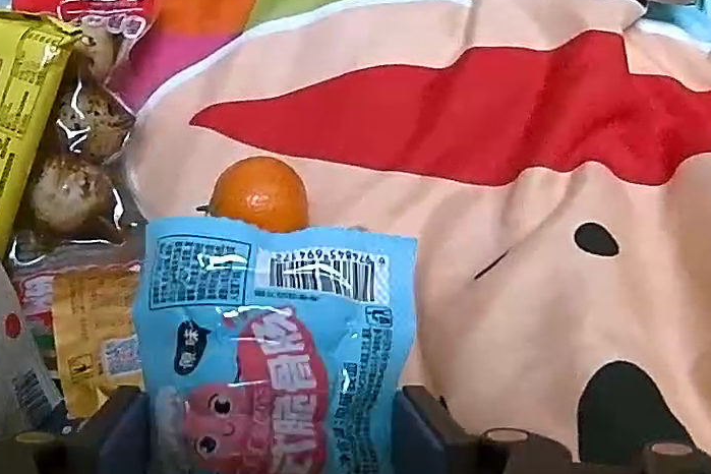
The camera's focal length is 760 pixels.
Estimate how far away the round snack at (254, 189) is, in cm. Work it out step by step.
Physical span ≈ 3.1 cm
Opposite edges: (217, 178), (307, 205)
Apparent span = √((307 - 217)² + (205 - 178)²) = 94 px
Distance = focal length · physical span / apparent span = 760 · 3.1 / 94 = 25.1 cm
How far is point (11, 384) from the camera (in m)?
0.19
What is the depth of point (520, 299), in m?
0.20
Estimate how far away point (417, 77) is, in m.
0.26
